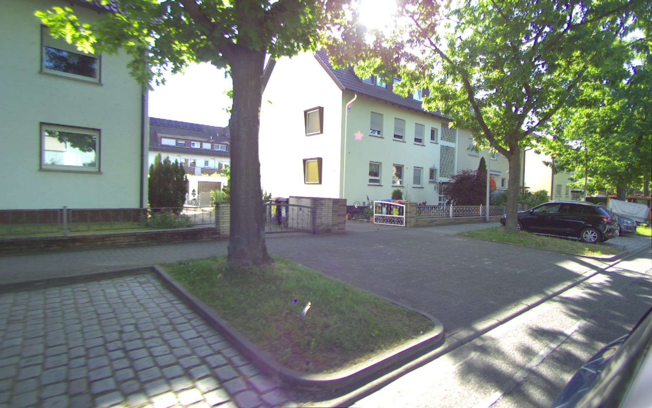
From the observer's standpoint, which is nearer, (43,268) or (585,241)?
(43,268)

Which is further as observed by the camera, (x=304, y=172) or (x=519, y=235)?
(x=304, y=172)

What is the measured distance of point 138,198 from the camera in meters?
11.9

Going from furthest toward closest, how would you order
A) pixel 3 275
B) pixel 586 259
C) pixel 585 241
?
pixel 585 241
pixel 586 259
pixel 3 275

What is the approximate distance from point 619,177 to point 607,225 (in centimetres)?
1708

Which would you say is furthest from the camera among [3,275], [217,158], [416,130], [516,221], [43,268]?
[217,158]

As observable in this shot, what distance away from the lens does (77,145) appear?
11080 millimetres

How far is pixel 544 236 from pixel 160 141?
1974 inches

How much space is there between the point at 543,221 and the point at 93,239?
1517cm

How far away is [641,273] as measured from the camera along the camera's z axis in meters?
7.46

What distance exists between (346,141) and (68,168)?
12112 mm

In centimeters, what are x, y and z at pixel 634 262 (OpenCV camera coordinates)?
(810, 156, 872)

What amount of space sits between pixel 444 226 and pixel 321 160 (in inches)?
308

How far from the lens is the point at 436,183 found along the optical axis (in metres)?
23.7

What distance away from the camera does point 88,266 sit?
18.2ft

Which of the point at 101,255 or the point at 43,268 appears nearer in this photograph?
the point at 43,268

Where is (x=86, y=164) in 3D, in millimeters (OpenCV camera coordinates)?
(-7791, -1130, 11175)

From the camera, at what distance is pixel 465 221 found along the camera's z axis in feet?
54.5

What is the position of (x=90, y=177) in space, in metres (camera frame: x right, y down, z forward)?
(-7.55, -0.70, 11.01)

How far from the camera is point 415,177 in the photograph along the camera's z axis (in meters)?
22.7

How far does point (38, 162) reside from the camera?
10158 mm

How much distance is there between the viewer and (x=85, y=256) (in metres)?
6.21

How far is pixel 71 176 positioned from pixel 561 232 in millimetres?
17427
